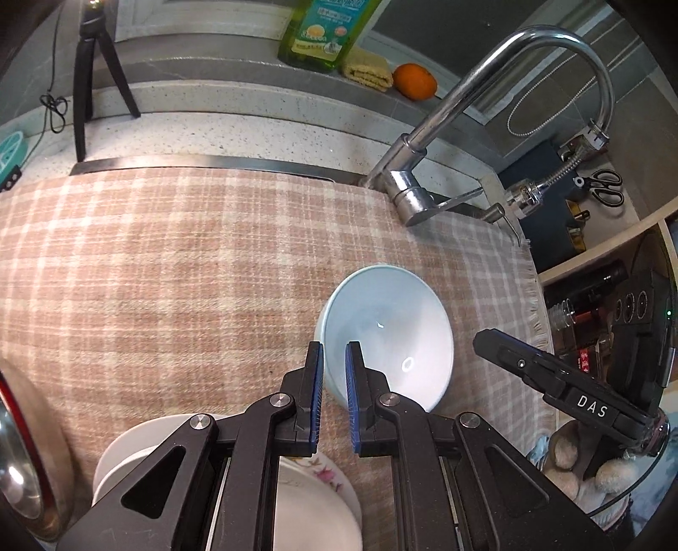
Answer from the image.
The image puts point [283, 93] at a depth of 27.9 centimetres.
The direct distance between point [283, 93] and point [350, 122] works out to 11.5 centimetres.
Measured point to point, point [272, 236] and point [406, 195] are 14.8 centimetres apart.
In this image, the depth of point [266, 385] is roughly 17.4 centimetres.
